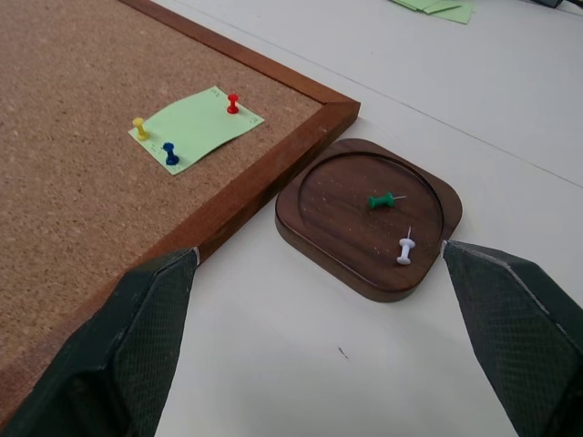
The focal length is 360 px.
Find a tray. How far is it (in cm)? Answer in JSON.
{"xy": [369, 217], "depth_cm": 20.0}
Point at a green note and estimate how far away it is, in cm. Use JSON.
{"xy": [195, 128], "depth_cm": 23.0}
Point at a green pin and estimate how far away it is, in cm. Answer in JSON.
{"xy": [380, 200], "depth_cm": 20.2}
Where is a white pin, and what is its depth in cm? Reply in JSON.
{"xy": [404, 248], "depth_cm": 18.4}
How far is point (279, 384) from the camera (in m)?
0.157
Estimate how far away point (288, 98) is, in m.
0.256
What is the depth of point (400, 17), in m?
0.387
